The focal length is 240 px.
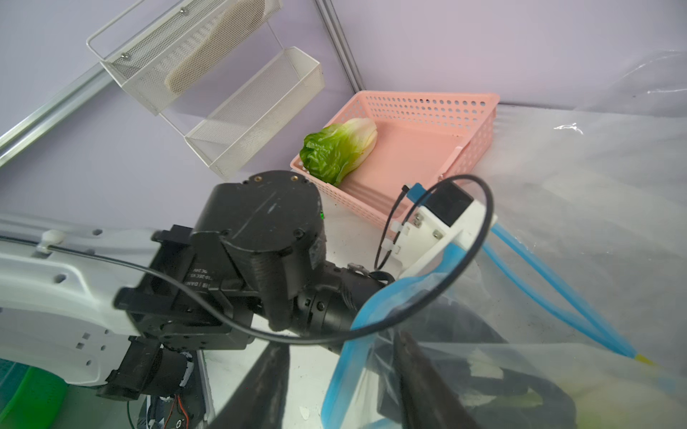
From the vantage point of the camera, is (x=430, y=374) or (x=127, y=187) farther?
(x=127, y=187)

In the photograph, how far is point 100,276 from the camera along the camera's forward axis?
0.524 feet

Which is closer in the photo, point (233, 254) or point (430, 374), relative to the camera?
point (430, 374)

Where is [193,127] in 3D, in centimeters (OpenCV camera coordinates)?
(-34.3, -18.1, 56.4)

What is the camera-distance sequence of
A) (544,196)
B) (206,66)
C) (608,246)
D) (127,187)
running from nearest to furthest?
(608,246), (544,196), (206,66), (127,187)

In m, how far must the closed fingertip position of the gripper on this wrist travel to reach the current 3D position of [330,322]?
0.08

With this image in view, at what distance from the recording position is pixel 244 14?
17.73 inches

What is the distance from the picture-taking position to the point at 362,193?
0.51 m

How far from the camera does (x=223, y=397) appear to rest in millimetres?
387

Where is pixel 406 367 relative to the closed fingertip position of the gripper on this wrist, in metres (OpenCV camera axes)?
(0.021, -0.002, -0.016)

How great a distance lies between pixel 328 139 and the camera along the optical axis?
50.4cm

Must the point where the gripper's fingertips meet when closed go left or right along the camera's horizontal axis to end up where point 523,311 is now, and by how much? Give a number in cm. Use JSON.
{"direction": "right", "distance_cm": 20.6}

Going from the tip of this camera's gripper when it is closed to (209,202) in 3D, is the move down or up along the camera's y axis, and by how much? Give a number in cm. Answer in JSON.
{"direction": "up", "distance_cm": 5.5}

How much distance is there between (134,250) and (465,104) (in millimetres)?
483

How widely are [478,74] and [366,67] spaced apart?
0.34 m

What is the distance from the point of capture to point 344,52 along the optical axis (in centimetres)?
71.3

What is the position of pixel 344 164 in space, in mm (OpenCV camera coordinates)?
(11, -88, 506)

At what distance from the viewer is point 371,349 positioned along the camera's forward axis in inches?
4.72

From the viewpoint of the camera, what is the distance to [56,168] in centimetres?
43.9

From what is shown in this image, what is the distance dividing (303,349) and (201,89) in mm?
554

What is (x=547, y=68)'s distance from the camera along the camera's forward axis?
1.299 feet

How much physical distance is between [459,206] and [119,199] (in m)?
0.66

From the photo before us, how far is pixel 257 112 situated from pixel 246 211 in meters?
0.55

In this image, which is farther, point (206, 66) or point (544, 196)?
point (206, 66)

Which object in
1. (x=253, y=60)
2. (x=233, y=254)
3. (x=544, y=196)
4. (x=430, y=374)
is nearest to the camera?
(x=430, y=374)

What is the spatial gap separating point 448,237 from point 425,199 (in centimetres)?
3.2

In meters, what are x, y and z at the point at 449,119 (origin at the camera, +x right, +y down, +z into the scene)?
(0.212, -0.162, 0.464)
